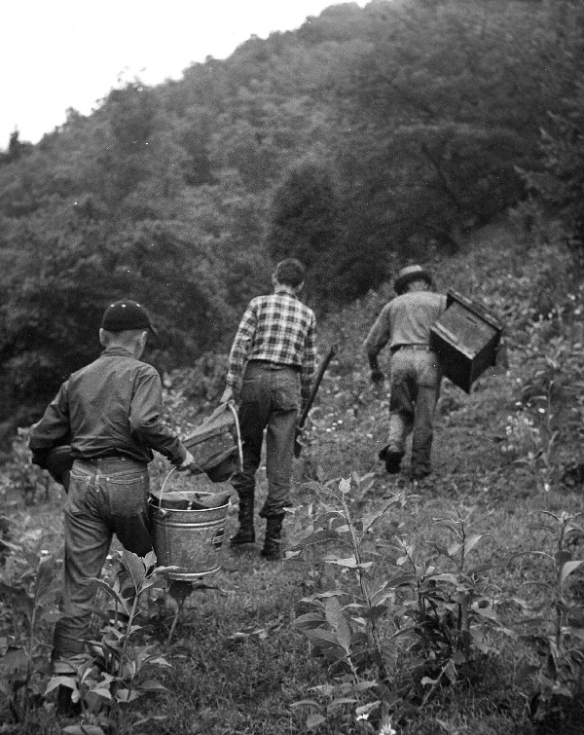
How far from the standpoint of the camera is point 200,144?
4412 cm

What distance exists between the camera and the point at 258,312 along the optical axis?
19.2ft

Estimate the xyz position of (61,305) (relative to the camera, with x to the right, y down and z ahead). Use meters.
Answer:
(-6.21, -1.68, 21.94)

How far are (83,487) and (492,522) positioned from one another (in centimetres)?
318

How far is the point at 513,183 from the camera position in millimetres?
21125

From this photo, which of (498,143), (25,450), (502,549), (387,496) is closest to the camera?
(502,549)

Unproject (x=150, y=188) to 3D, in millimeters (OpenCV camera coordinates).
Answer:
(-6103, -7718, 35031)

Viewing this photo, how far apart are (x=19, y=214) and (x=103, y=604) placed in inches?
1356

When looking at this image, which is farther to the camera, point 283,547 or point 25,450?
point 25,450

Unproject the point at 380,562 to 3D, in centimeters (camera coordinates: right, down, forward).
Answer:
(56, 124, 519)

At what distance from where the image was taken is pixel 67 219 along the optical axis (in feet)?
80.8

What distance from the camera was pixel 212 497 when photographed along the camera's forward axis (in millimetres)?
4051

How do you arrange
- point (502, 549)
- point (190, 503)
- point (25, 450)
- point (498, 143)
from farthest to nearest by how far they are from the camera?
point (498, 143)
point (25, 450)
point (502, 549)
point (190, 503)

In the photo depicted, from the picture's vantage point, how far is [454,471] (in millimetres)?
7629

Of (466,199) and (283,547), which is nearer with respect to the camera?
(283,547)

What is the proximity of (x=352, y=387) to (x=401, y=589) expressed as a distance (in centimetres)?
917

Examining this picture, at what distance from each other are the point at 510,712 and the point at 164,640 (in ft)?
5.88

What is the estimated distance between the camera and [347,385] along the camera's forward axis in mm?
13031

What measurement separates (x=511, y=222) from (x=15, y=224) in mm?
15973

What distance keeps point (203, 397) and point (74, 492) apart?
34.3 ft

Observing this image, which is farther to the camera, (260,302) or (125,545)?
(260,302)

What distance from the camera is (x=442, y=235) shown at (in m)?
22.2

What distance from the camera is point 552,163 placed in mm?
12930
